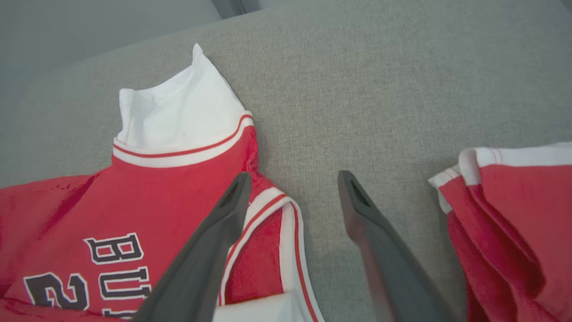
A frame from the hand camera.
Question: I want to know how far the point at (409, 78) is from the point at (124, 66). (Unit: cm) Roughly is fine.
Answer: 34 cm

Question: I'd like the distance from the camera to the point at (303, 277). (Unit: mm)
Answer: 175 mm

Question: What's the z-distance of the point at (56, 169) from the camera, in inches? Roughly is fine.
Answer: 10 in

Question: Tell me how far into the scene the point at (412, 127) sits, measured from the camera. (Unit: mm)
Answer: 188 mm

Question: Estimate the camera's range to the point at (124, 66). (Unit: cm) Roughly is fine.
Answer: 28 cm

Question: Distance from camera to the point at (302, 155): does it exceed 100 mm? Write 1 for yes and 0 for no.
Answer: 1

